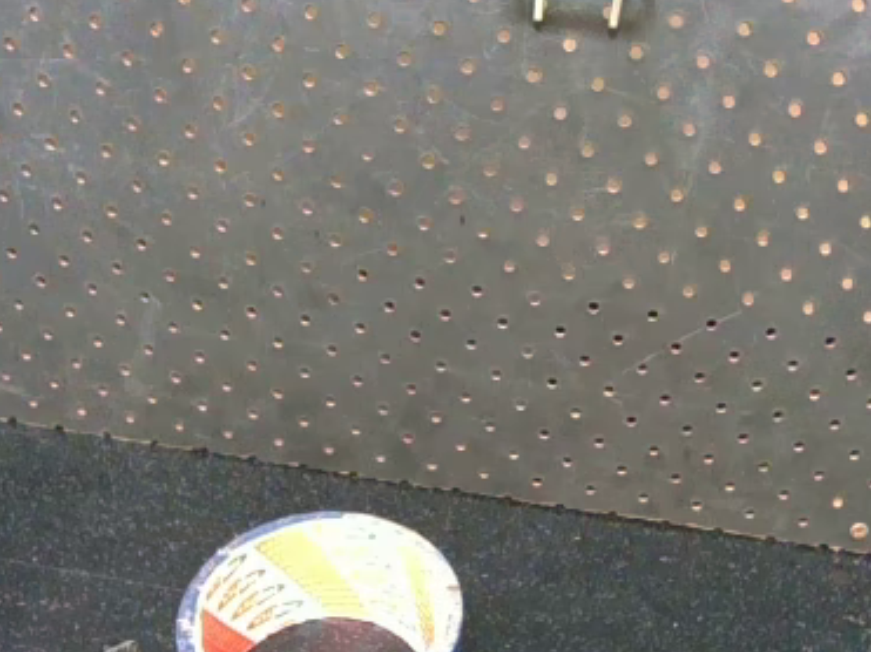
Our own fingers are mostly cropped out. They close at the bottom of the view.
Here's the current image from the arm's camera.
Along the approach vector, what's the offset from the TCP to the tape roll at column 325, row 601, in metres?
0.15 m

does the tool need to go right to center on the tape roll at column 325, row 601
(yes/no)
No

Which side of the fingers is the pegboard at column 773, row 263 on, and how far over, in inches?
Right by 4 in

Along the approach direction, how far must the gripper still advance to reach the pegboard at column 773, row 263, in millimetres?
239 mm

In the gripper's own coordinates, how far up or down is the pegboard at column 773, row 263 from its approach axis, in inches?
Down by 1 in

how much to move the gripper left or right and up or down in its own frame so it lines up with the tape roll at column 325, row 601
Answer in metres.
Left by 0.07 m and down by 0.13 m

